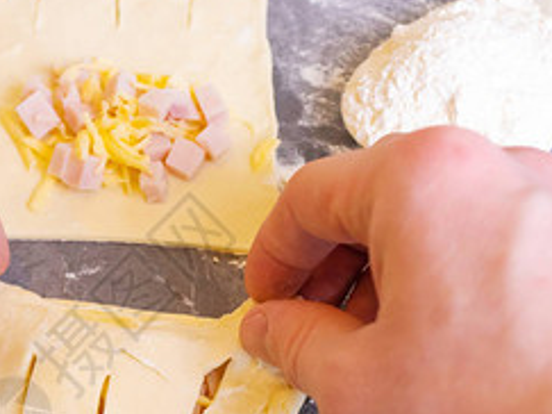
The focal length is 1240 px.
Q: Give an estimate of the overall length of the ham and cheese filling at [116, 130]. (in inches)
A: about 3.1in
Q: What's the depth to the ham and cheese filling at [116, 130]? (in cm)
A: about 43.3cm
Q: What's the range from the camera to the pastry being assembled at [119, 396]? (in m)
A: about 0.396m
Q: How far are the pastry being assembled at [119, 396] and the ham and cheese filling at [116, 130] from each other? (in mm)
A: about 98mm
